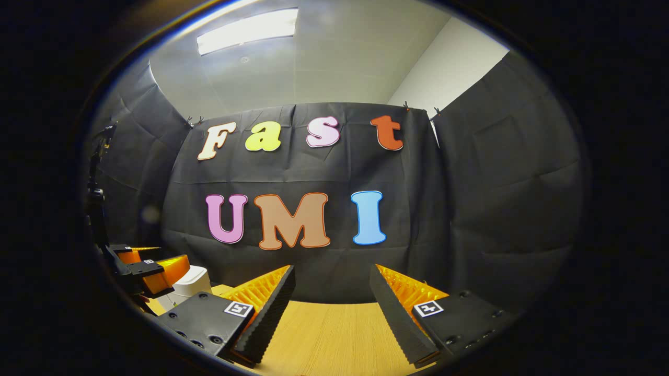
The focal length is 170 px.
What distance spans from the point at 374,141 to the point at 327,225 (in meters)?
0.569

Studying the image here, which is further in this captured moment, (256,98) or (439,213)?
(256,98)

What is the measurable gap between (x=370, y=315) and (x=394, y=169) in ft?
2.652

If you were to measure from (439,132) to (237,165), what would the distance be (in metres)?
1.249

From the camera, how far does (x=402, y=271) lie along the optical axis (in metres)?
0.739

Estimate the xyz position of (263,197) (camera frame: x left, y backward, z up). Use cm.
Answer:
(33.5, -83.3, 4.0)

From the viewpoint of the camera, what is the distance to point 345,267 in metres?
0.773

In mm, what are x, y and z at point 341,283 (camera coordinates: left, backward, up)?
(-59, -763, -442)

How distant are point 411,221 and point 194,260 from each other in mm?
1275

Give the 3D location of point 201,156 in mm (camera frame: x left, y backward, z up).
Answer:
(873, -897, 368)

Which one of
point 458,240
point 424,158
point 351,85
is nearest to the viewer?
point 458,240

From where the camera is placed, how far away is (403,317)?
0.066m

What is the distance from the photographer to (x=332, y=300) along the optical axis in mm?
754

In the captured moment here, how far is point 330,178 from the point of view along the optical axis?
2.726 ft

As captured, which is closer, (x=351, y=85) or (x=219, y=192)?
(x=219, y=192)

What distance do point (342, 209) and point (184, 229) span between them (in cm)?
100.1

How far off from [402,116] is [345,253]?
99.5 centimetres

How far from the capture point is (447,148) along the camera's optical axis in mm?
780

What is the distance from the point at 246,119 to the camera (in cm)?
95.1

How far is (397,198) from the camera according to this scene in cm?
80.0

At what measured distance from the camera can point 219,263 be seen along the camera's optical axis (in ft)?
2.544

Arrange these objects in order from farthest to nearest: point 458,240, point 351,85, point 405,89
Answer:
point 351,85 > point 405,89 > point 458,240

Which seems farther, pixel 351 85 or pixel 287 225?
pixel 351 85
